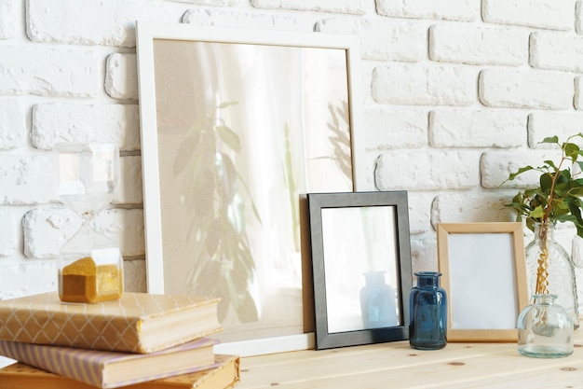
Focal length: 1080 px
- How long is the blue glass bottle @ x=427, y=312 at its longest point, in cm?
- 11 centimetres
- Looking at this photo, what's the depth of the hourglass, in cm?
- 132 centimetres
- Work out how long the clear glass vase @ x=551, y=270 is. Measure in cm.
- 17 centimetres
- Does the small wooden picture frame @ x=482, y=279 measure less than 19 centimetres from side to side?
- yes
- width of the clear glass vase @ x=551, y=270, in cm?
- 7 centimetres
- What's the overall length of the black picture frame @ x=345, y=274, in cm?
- 22 centimetres
